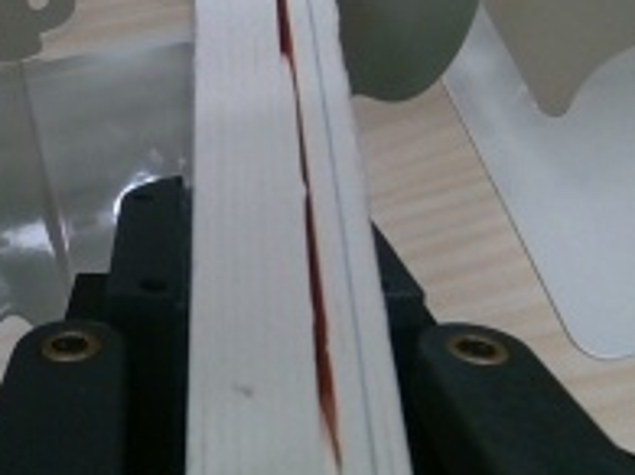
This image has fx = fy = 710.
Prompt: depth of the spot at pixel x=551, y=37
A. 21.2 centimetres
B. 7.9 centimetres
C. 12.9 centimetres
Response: A. 21.2 centimetres

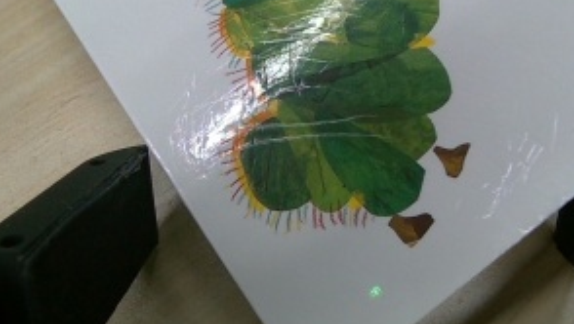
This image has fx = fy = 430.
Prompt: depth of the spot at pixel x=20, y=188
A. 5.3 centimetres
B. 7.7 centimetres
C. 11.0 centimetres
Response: C. 11.0 centimetres

